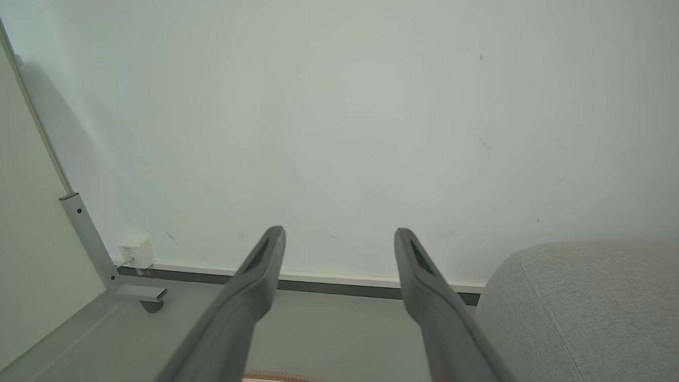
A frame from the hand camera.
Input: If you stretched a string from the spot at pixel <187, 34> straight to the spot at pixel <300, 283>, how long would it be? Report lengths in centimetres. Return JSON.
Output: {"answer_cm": 69.5}
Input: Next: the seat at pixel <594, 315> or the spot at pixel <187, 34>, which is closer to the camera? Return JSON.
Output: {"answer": "seat at pixel <594, 315>"}
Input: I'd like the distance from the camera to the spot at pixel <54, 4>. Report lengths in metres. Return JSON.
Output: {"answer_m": 0.694}
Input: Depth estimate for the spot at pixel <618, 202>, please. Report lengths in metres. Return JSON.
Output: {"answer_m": 0.556}
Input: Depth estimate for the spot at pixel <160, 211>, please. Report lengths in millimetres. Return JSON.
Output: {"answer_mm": 865}
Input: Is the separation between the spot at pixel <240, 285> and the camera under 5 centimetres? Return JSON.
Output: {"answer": false}
